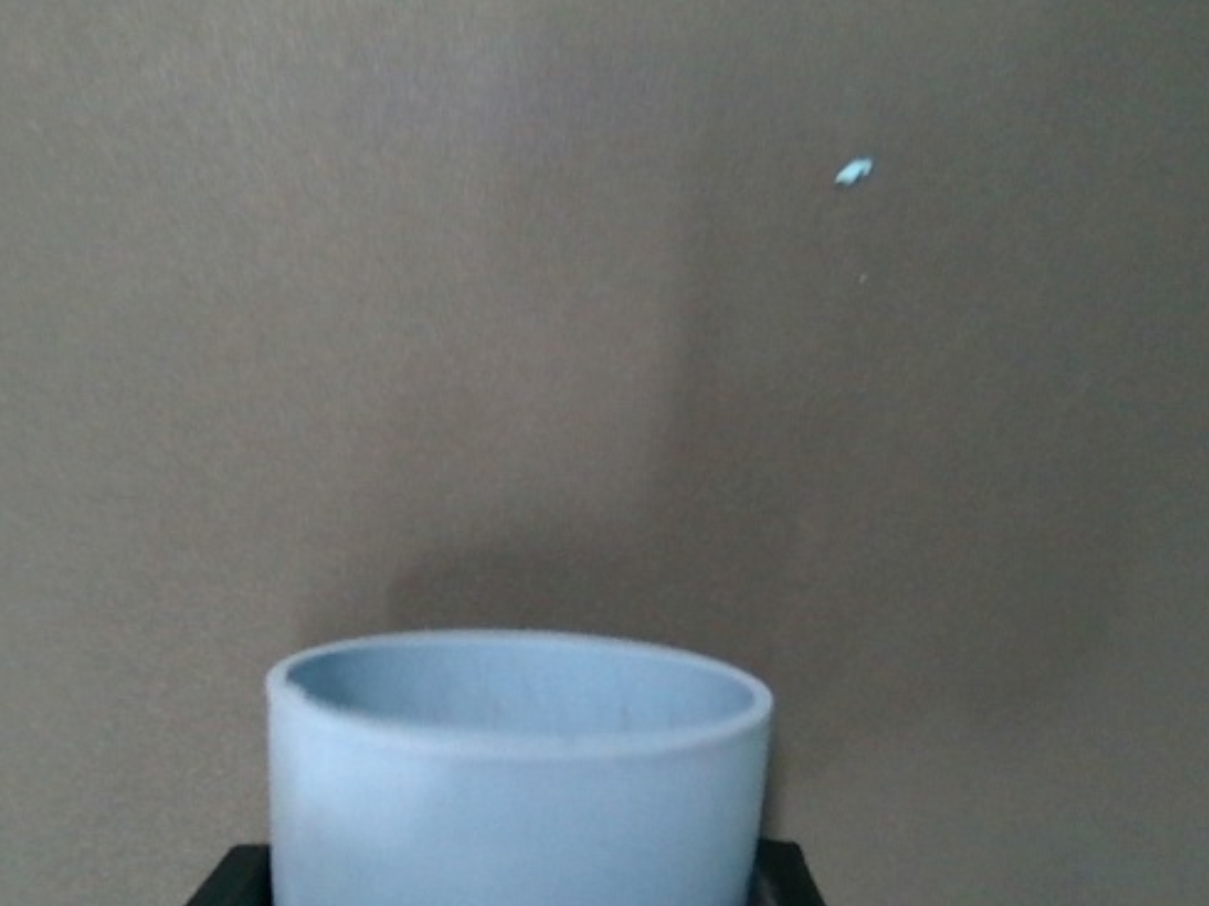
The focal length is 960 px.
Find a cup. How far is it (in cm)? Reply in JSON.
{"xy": [516, 815], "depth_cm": 11.2}
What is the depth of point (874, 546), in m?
0.19
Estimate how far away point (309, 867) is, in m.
0.12
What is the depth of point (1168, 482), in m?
0.19
